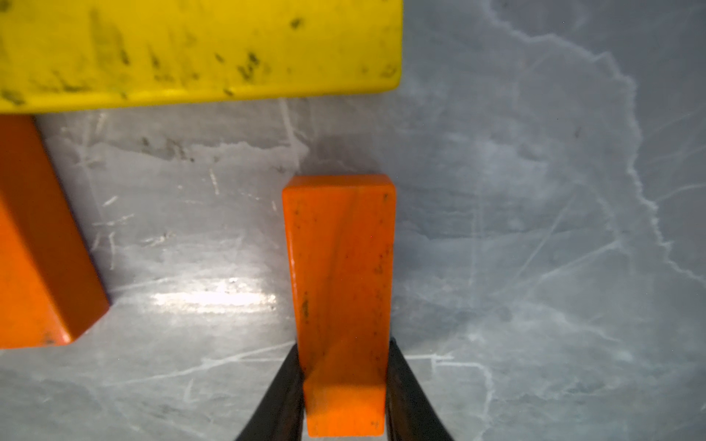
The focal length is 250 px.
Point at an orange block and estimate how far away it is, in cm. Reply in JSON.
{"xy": [339, 210], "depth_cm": 6.6}
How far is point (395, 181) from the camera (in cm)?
7.6
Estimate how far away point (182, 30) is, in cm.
5.0
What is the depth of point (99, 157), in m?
0.07
